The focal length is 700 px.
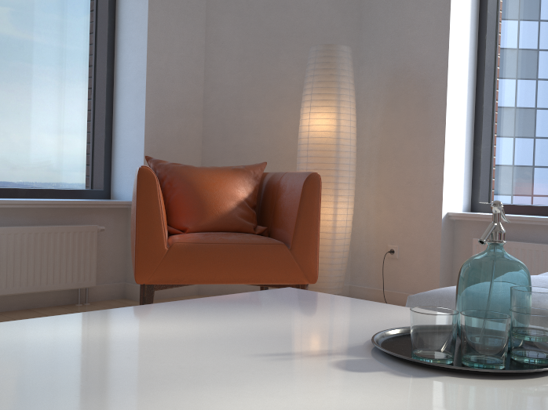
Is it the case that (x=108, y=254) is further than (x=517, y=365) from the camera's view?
Yes

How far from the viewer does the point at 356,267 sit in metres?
4.50

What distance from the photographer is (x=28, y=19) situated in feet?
13.4

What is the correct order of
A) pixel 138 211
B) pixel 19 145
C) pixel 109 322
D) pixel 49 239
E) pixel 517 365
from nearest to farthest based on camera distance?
pixel 517 365 < pixel 109 322 < pixel 138 211 < pixel 49 239 < pixel 19 145

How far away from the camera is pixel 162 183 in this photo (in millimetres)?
3610

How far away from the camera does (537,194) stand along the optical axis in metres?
4.16

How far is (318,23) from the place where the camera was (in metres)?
4.48

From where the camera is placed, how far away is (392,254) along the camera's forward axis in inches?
170

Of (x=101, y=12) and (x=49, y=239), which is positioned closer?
(x=49, y=239)

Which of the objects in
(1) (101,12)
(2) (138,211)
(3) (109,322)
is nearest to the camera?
(3) (109,322)

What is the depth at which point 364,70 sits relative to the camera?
4.46m

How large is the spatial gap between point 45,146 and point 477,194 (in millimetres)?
2647

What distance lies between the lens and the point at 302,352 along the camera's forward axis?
117 cm

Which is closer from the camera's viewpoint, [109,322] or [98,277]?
[109,322]

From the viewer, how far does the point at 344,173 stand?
4003 mm

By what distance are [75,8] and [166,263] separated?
2.02 metres

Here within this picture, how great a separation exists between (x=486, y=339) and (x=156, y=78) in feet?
11.3

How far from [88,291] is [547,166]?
2.78 meters

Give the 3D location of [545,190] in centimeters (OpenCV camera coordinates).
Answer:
(160, -8, 413)

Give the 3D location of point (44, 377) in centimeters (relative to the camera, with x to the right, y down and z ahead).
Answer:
(-32, 24, 97)

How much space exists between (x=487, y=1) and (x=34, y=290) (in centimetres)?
314

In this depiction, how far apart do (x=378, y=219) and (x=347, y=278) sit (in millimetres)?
450

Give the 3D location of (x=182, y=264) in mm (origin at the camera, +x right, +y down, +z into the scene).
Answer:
(-416, 271, 3162)
